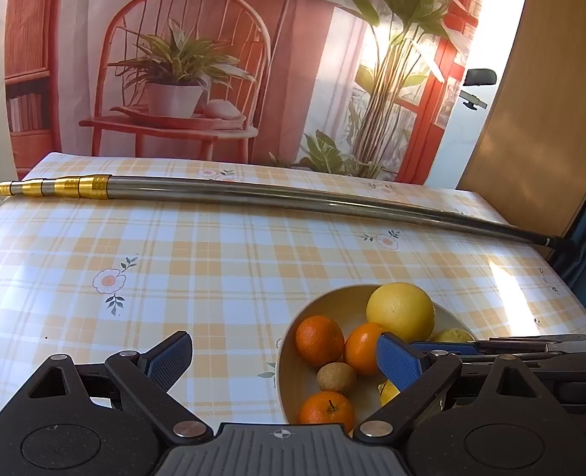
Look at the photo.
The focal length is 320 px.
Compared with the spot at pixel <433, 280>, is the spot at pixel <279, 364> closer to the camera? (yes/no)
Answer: Yes
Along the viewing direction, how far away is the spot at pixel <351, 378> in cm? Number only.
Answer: 19.8
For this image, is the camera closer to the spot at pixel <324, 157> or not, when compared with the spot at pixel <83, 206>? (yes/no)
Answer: No
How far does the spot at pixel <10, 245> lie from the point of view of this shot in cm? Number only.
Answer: 24.2
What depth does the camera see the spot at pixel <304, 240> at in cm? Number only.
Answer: 35.9
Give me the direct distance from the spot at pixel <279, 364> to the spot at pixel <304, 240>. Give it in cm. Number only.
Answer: 18.5
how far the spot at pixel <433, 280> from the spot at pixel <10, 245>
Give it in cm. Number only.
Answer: 48.8
